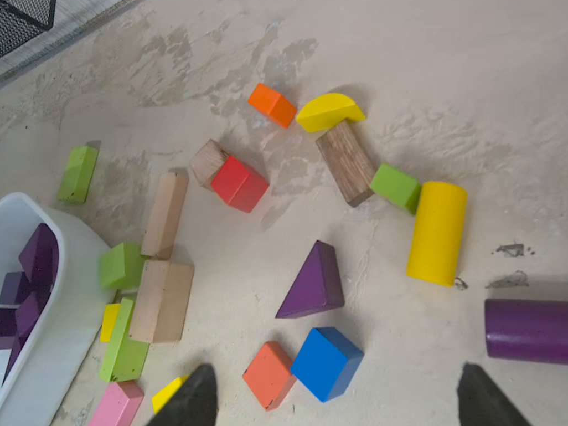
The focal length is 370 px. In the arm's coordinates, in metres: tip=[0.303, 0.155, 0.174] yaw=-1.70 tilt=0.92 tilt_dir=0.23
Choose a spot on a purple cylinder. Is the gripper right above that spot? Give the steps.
Purple cylinder: pixel (552, 333)
Spot straight below the gripper: (449, 364)
Gap right in the picture ≈ 0.057 m
Gap up in the picture ≈ 0.017 m
Picture right, in the arm's axes = (cos(yaw), sin(yaw)) = (cos(-1.70), sin(-1.70)) = (-0.129, -0.992)
Picture up, in the arm's axes = (-sin(yaw), cos(yaw)) = (0.992, -0.129)
Move = gap right · picture right + gap up · picture up = 0.057 · (-0.129, -0.992) + 0.017 · (0.992, -0.129) = (0.010, -0.059) m
New position = tip + move = (0.303, 0.155) + (0.010, -0.059) = (0.313, 0.096) m
Length of the move = √(0.010² + (-0.059)²) = 0.060 m
Lined up (within 0.02 m)? 0.060 ≥ 0.02, so no
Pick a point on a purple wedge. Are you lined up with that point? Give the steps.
Purple wedge: pixel (314, 285)
Spot straight below the gripper: (449, 364)
Gap right in the picture ≈ -0.081 m
Gap up in the picture ≈ 0.044 m
Picture right, in the arm's axes = (cos(yaw), sin(yaw)) = (cos(-1.70), sin(-1.70)) = (-0.129, -0.992)
Picture up, in the arm's axes = (-sin(yaw), cos(yaw)) = (0.992, -0.129)
Move = gap right · picture right + gap up · picture up = -0.081 · (-0.129, -0.992) + 0.044 · (0.992, -0.129) = (0.054, 0.075) m
New position = tip + move = (0.303, 0.155) + (0.054, 0.075) = (0.357, 0.230) m
Length of the move = √(0.054² + 0.075²) = 0.092 m
Lined up (within 0.02 m)? 0.092 ≥ 0.02, so no
